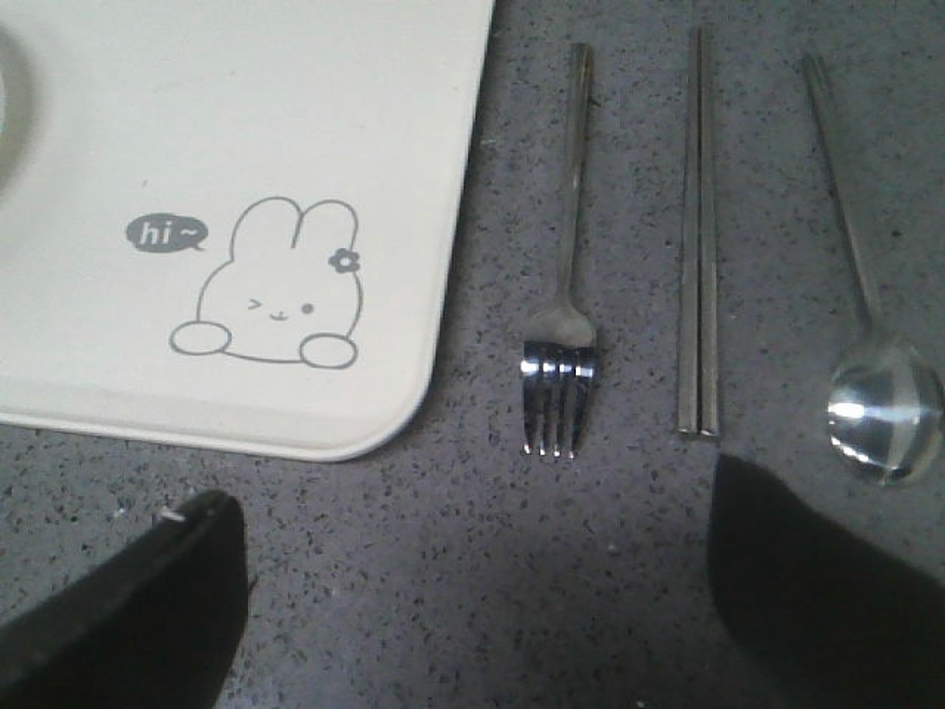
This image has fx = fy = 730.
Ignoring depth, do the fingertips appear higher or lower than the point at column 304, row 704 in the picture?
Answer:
higher
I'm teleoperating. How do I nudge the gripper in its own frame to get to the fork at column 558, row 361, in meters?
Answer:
right by 0.027 meters / down by 0.025 meters / forward by 0.134 meters
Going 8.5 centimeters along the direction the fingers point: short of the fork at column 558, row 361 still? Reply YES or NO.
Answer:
YES
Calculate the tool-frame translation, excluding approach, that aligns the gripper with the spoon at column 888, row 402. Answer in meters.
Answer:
right by 0.135 meters / down by 0.034 meters
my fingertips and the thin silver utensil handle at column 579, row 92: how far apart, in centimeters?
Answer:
~23.8 centimeters
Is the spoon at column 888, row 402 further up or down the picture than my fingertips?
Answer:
up
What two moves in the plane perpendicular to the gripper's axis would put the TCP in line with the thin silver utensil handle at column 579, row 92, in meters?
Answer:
right by 0.042 meters / up by 0.060 meters
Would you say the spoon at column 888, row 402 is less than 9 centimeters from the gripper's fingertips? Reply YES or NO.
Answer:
NO
